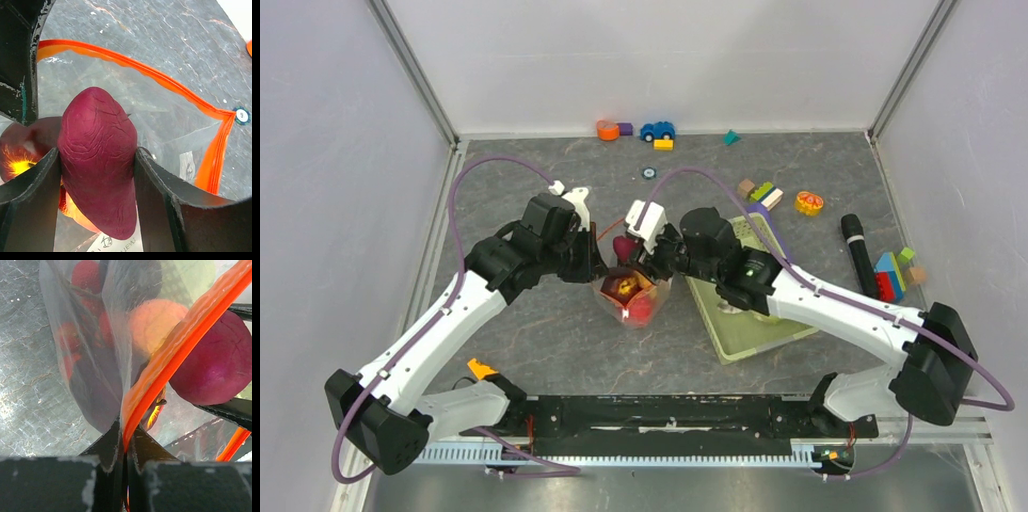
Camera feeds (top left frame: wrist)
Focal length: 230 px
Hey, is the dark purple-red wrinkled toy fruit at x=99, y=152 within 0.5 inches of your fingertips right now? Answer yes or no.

No

